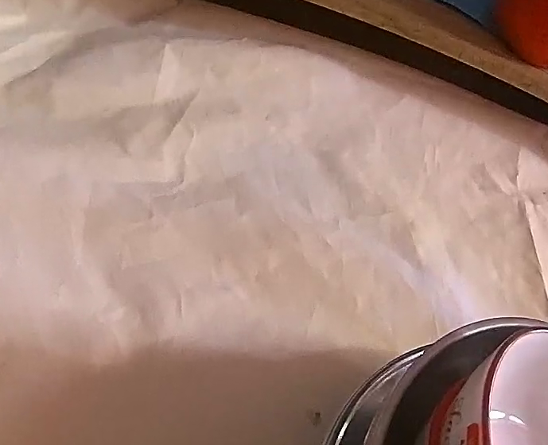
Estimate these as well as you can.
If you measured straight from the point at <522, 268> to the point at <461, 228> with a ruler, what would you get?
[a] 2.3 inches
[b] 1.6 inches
[b] 1.6 inches
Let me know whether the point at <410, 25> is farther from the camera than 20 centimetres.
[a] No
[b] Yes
[b] Yes
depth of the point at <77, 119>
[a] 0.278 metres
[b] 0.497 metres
[a] 0.278 metres
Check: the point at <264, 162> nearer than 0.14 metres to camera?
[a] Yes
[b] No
[b] No
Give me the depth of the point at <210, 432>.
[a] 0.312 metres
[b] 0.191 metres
[b] 0.191 metres
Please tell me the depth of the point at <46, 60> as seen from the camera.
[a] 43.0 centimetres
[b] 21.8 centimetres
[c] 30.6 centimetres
[c] 30.6 centimetres
